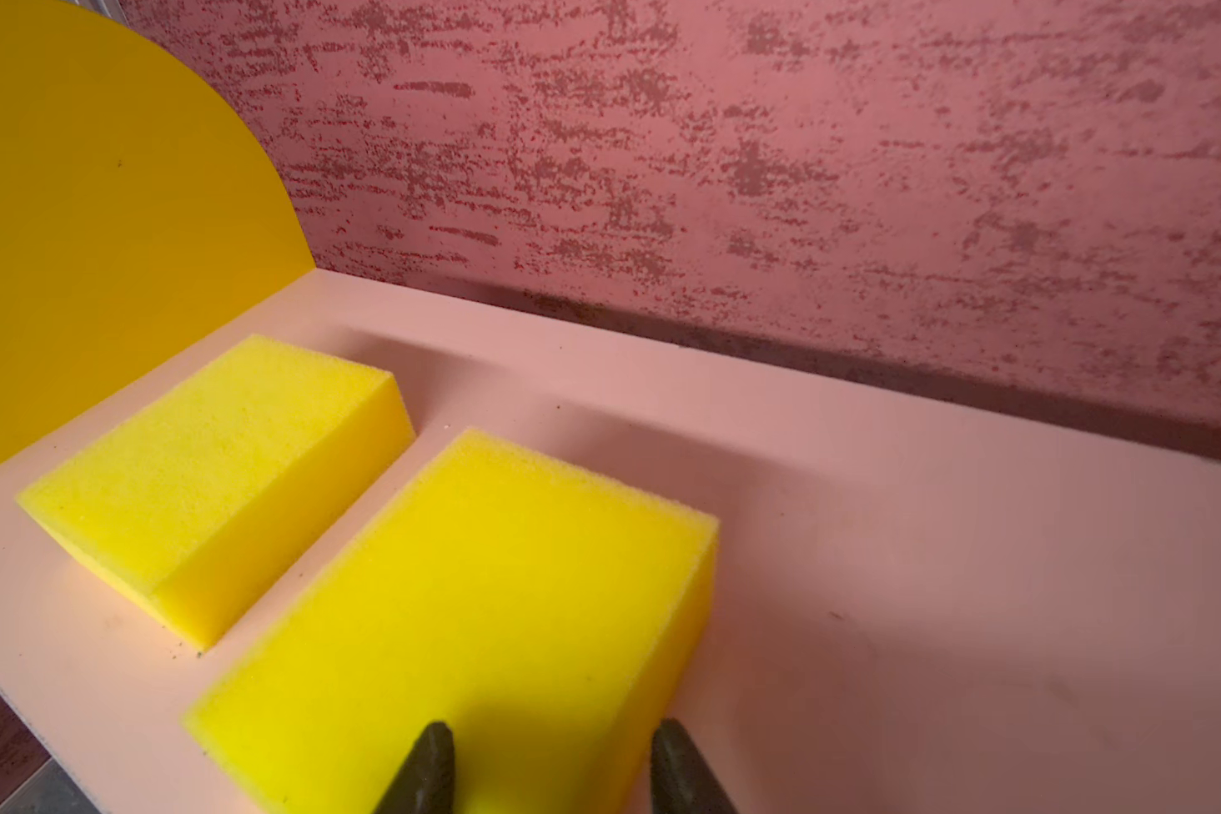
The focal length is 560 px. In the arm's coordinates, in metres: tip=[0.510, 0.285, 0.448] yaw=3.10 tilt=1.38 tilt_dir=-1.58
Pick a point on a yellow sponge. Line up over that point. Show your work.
Yellow sponge: pixel (471, 575)
Going straight down, the gripper lands at: (535, 759)
Error right in the image ≈ -0.012 m
Error up in the image ≈ 0.034 m
Image right, in the arm's axes = (cos(yaw), sin(yaw)) = (cos(3.10), sin(3.10)) = (-0.999, 0.042)
Image up, in the arm's axes = (-sin(yaw), cos(yaw)) = (-0.042, -0.999)
Move = error right * image right + error up * image up = -0.012 * (-0.999, 0.042) + 0.034 * (-0.042, -0.999) = (0.011, -0.034) m
New position = tip + move = (0.510, 0.285) + (0.011, -0.034) = (0.521, 0.251) m
Length of the move = sqrt(0.011^2 + (-0.034)^2) = 0.036 m
Lined up to begin with (within 0.02 m)? 0.036 >= 0.02, so no
